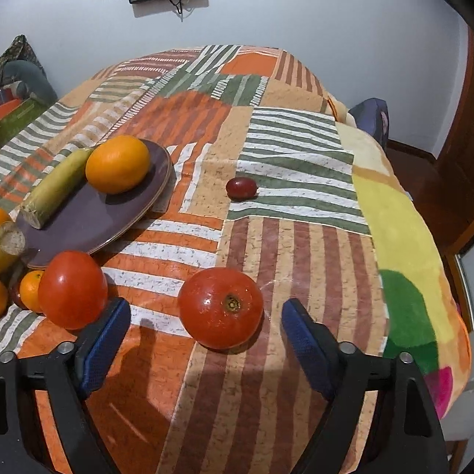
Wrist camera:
### Not the length, the width: how wide is the small dark red fruit? (Unit: m)
0.029m.

### Teleop here, how wide is the red tomato so I can set the jaws? (Unit: m)
0.046m.

### Ranking the small dark red fruit and the red tomato by distance from the camera, which comes out farther?
The small dark red fruit.

### Which sits in front relative to the camera, the bag or the plate?
The plate.

